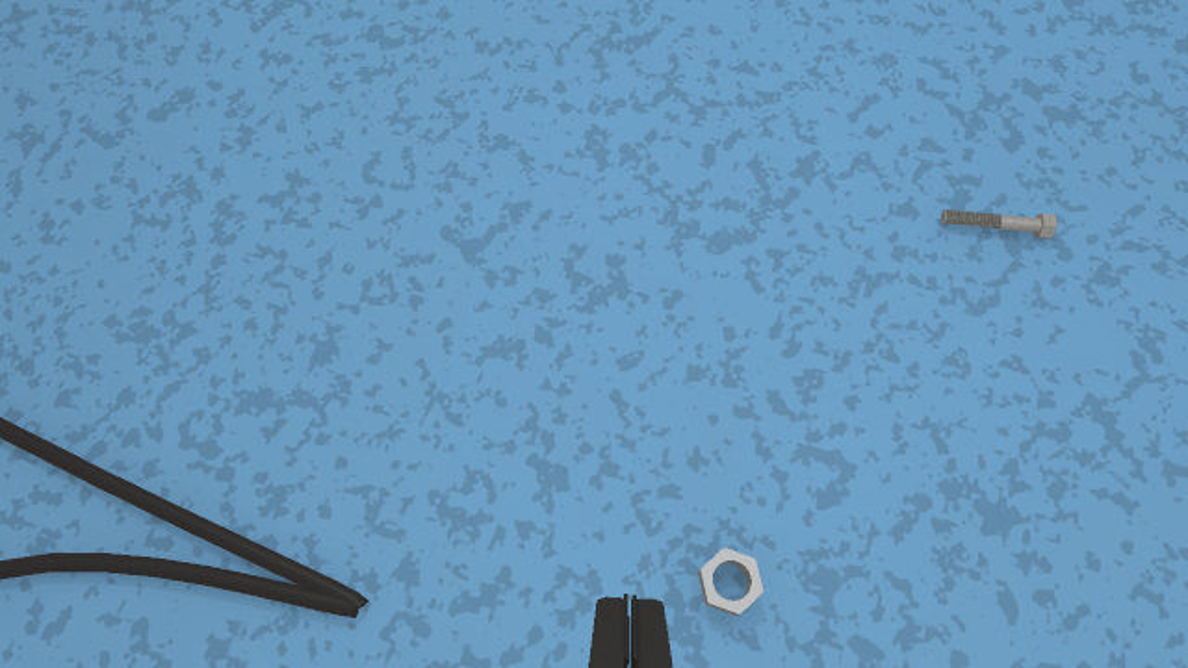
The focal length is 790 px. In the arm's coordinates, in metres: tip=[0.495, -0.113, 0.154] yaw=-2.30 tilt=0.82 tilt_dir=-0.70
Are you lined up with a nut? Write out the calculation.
Nut: at (748, 572)
Where the gripper would land if lowered vertically: (626, 630)
Error right in the picture ≈ 0.035 m
Error up in the picture ≈ 0.016 m
Picture right, in the arm's axes = (cos(yaw), sin(yaw)) = (cos(-2.30), sin(-2.30)) = (-0.666, -0.746)
Picture up, in the arm's axes = (-sin(yaw), cos(yaw)) = (0.746, -0.666)
Move = error right × picture right + error up × picture up = 0.035 × (-0.666, -0.746) + 0.016 × (0.746, -0.666) = (-0.011, -0.037) m
Goal = tip + move = (0.495, -0.113) + (-0.011, -0.037) = (0.484, -0.150) m
Distance to move = √((-0.011)² + (-0.037)²) = 0.039 m
Lined up (within 0.02 m)? 0.039 ≥ 0.02, so no
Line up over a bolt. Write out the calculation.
Bolt: at (1033, 225)
Where the gripper would land if lowered vertically: (626, 630)
Error right in the picture ≈ 0.134 m
Error up in the picture ≈ 0.134 m
Picture right, in the arm's axes = (cos(yaw), sin(yaw)) = (cos(-2.30), sin(-2.30)) = (-0.666, -0.746)
Picture up, in the arm's axes = (-sin(yaw), cos(yaw)) = (0.746, -0.666)
Move = error right × picture right + error up × picture up = 0.134 × (-0.666, -0.746) + 0.134 × (0.746, -0.666) = (0.011, -0.189) m
Goal = tip + move = (0.495, -0.113) + (0.011, -0.189) = (0.506, -0.302) m
Distance to move = √(0.011² + (-0.189)²) = 0.189 m
Lined up to begin with (within 0.02 m)? 0.189 ≥ 0.02, so no
